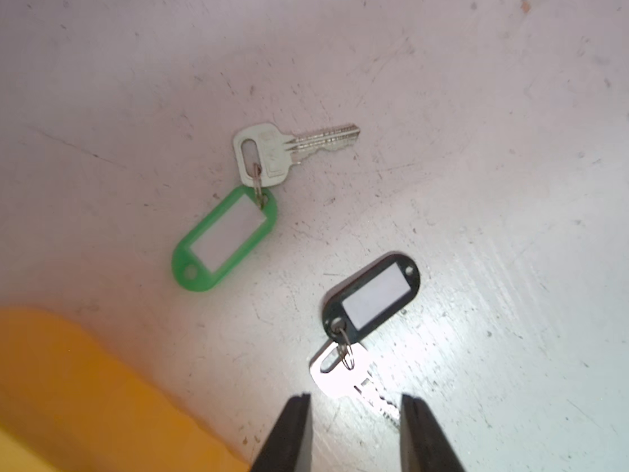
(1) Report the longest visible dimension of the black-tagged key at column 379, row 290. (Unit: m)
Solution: I make the black-tagged key at column 379, row 290 about 0.049 meters.
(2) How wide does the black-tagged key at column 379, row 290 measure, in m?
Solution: Around 0.024 meters across.
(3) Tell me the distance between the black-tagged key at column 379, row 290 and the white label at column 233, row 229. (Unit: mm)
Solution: Approximately 67 millimeters.
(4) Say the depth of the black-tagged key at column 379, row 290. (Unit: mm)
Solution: Somewhere near 167 millimeters.
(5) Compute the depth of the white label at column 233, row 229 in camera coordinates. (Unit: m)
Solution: About 0.153 meters from the camera.
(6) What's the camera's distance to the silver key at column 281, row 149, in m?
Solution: The camera is 0.156 meters from the silver key at column 281, row 149.
